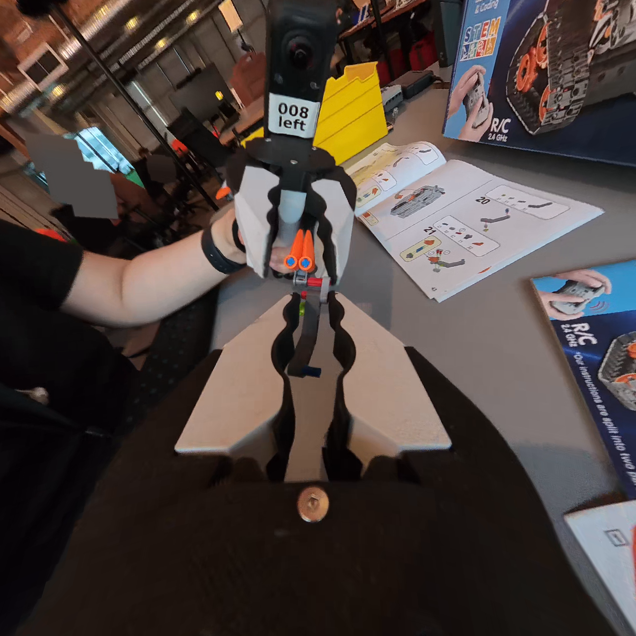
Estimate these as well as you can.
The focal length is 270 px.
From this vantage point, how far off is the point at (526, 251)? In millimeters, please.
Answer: 193
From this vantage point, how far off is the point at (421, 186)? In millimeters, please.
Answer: 303
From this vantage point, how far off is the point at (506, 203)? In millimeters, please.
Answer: 232
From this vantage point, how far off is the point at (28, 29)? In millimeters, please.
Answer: 4109
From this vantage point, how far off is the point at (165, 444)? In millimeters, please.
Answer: 65
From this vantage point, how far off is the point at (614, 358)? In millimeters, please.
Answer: 129
